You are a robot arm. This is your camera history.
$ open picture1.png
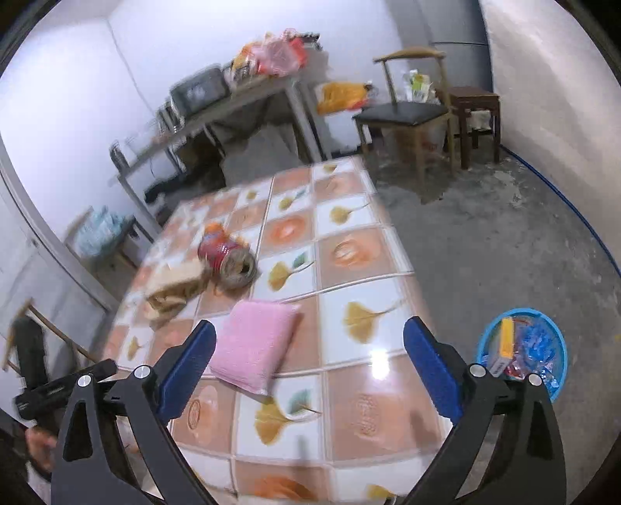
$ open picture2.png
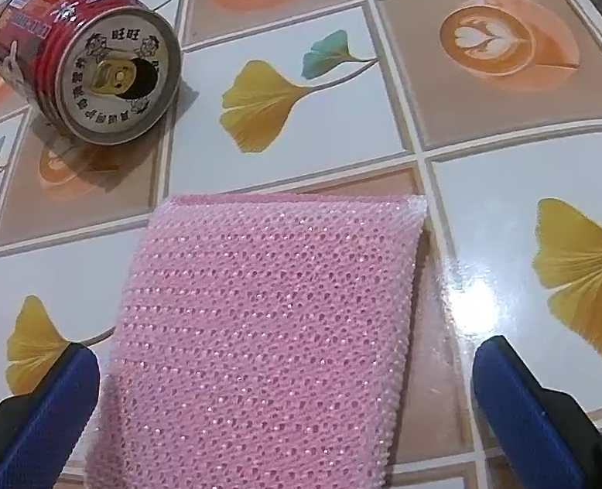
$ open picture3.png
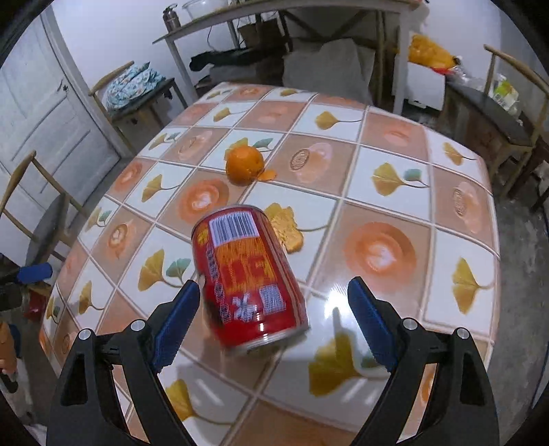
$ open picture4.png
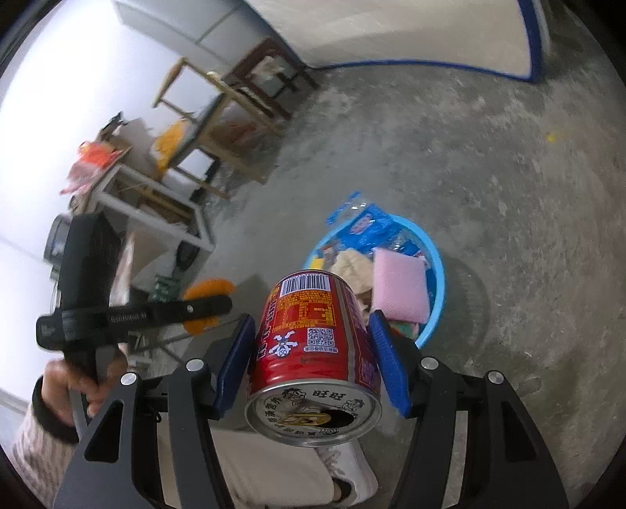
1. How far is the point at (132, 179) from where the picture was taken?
About 53.1 inches
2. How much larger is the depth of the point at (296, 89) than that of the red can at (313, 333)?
About 48.1 inches
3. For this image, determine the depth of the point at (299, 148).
About 39.5 inches
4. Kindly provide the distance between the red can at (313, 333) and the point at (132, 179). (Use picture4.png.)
About 75.6 inches
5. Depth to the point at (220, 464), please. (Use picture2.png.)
About 4.2 inches
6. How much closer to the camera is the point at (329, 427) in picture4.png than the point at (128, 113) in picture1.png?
57.1 inches
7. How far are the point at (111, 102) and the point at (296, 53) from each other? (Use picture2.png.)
About 3.3 inches
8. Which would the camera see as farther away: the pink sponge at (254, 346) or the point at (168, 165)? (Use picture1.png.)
The point at (168, 165)
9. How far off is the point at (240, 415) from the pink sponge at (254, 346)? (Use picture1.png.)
About 3.2 inches
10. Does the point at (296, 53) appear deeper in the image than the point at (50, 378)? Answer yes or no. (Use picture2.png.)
Yes
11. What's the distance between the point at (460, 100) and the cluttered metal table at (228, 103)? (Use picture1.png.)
About 43.6 inches
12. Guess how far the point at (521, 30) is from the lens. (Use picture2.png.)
About 6.7 inches
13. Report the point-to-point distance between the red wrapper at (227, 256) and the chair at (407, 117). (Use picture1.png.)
About 37.9 inches
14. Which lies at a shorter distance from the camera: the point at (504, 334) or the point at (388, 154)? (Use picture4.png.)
The point at (504, 334)
